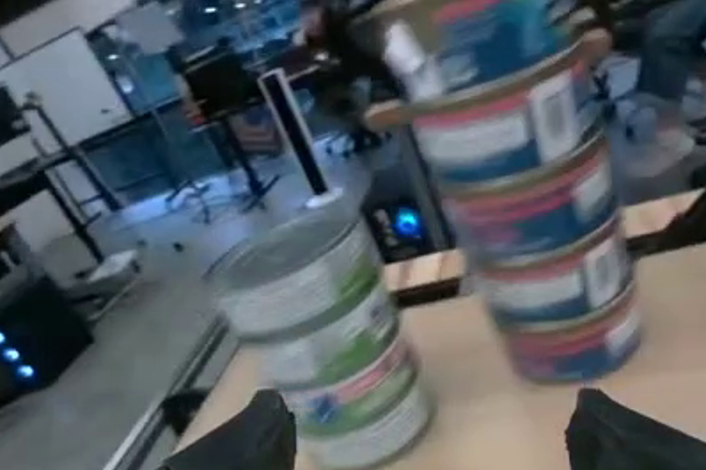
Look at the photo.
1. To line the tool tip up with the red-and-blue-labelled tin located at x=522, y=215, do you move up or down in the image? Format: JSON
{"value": "up"}
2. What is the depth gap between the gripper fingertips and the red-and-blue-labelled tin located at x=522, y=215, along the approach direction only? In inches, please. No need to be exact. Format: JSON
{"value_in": 7}
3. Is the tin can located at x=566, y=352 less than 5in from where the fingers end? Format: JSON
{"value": false}
